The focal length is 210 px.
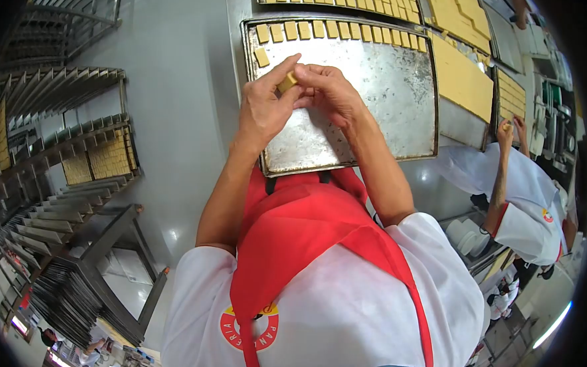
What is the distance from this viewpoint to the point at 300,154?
416mm

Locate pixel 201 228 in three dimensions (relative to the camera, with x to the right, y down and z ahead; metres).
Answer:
(-0.164, 0.082, 0.335)

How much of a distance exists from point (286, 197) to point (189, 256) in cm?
21.5

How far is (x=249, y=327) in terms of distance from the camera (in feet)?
0.555

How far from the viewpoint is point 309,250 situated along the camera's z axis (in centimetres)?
19.8

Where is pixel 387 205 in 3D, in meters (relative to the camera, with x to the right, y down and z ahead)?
(0.180, 0.040, 0.361)

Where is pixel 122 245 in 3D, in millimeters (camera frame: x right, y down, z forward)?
(-1366, 499, 1165)

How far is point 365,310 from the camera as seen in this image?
6.87 inches

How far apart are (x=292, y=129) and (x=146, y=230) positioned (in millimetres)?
1668

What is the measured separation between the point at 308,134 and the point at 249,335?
360 mm

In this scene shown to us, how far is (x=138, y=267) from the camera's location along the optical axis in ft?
4.024

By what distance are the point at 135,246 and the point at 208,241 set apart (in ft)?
4.851

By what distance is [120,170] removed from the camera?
37.82 inches

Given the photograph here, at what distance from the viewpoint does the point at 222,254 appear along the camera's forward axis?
0.958 feet

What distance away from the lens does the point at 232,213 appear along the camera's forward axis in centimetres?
32.2

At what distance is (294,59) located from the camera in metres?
0.261
